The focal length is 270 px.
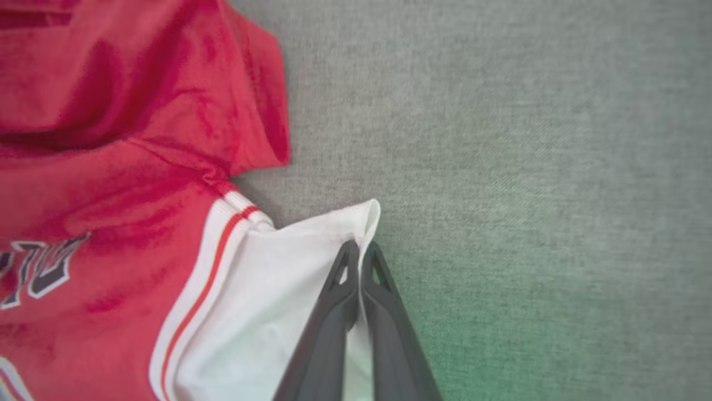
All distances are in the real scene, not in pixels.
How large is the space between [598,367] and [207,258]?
14.3 centimetres

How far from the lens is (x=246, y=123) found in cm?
10.0

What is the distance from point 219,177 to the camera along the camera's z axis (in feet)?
0.358

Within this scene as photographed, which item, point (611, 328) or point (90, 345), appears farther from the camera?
point (90, 345)

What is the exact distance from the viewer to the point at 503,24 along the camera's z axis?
9.7 centimetres

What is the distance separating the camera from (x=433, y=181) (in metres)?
0.100

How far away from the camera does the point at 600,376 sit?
0.086 metres

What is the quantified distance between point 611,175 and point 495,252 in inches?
1.75

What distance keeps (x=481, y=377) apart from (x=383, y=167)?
8.3cm

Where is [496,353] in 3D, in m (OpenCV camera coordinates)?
(0.049, 0.046, 0.094)

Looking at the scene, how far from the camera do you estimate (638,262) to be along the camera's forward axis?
0.277 ft

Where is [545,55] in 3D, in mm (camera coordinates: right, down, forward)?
(66, -58, 93)

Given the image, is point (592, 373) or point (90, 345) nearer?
point (592, 373)

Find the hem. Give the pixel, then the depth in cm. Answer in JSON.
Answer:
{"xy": [356, 222], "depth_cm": 9.6}

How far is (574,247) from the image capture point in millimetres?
89

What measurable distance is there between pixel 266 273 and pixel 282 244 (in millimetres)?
13

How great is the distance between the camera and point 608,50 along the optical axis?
89 mm
